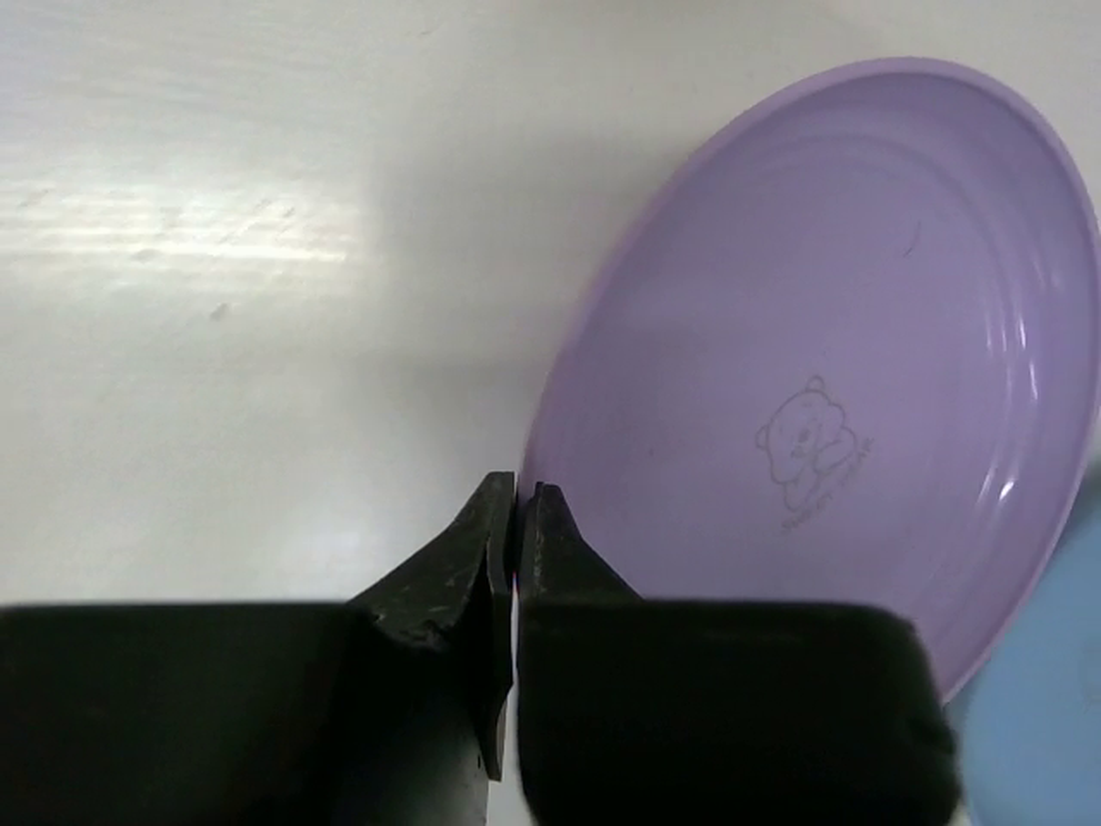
Question: Edge to edge, how wide is the faint bear sketch seen at (809, 443)?
(a) 29 mm
(b) 48 mm
Answer: a

Question: What's the distance from my viewpoint to the faint bear sketch seen at (809, 443)?
(a) 93 mm
(b) 415 mm
(c) 44 mm
(d) 196 mm
Answer: d

